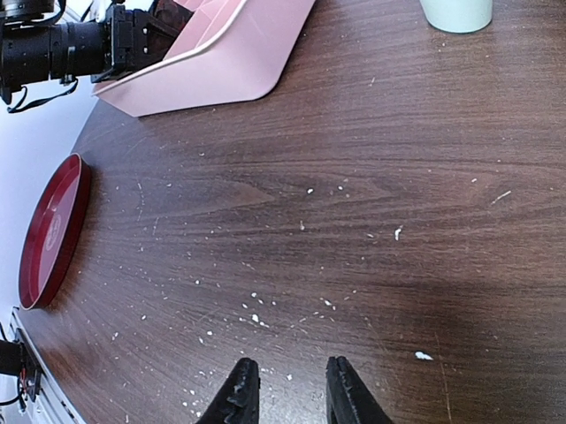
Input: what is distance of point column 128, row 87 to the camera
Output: 28.7 centimetres
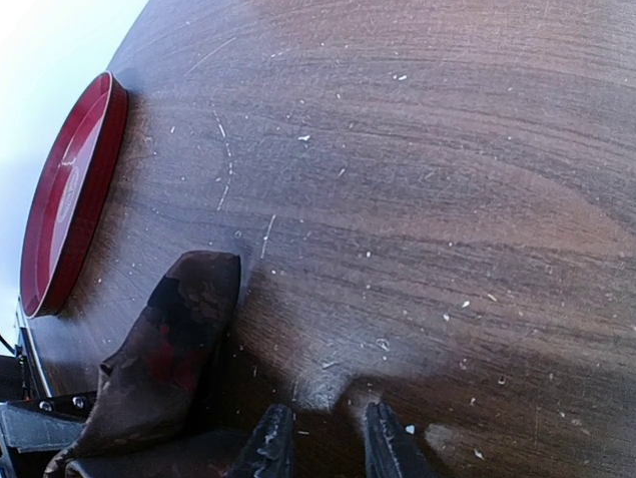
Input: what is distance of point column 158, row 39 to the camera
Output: 30.7 centimetres
